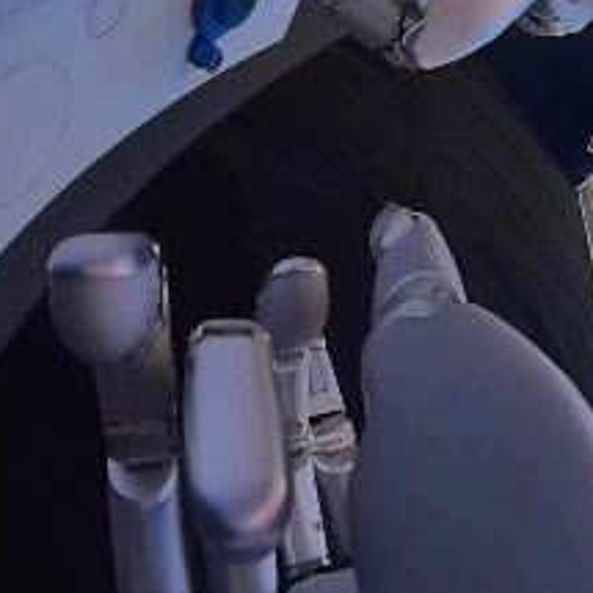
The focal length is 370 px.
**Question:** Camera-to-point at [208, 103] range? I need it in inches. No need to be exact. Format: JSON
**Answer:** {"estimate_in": 14}

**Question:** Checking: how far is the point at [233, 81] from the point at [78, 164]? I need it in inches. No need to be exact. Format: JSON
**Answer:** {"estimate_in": 8}

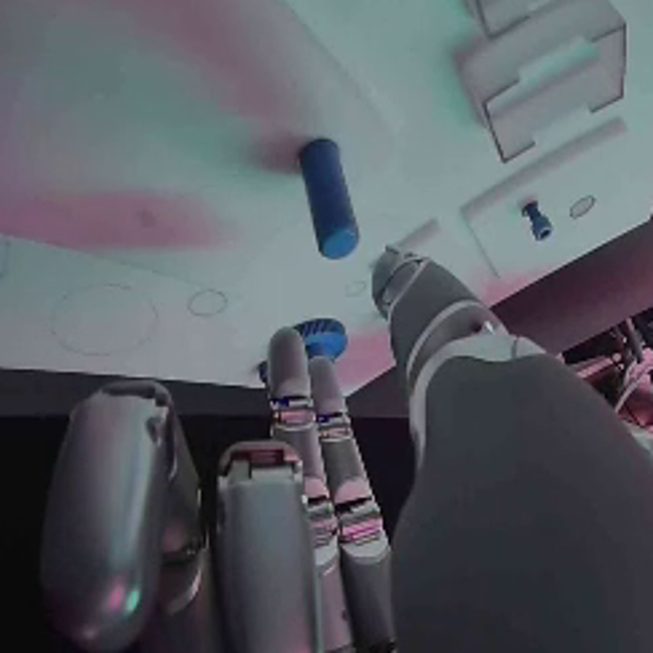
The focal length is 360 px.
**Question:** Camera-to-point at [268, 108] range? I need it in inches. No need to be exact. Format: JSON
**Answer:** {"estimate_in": 5}

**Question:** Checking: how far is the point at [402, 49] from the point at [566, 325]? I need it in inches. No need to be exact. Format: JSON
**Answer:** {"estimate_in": 19}

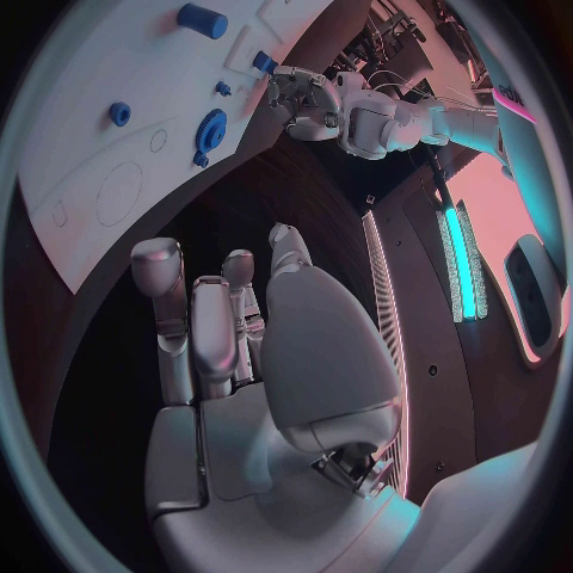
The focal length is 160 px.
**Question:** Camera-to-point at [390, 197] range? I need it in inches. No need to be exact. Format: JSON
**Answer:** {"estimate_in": 91}

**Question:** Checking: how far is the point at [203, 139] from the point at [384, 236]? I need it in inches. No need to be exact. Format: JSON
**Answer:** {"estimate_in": 105}

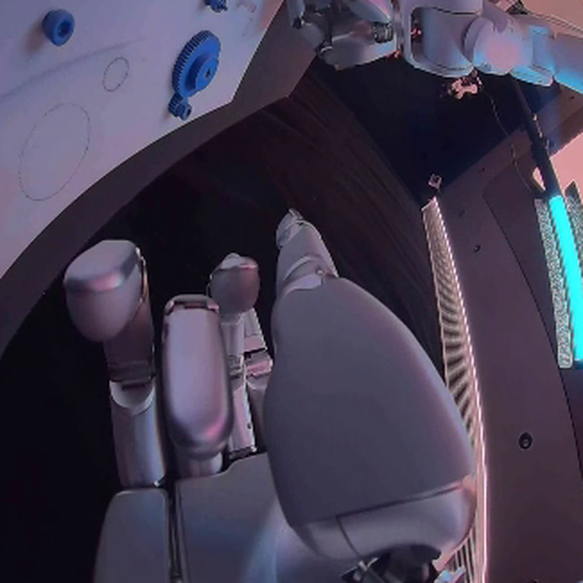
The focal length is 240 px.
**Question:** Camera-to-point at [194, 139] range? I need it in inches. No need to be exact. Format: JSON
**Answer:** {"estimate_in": 14}

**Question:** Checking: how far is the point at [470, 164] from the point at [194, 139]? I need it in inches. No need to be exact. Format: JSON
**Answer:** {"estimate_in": 128}

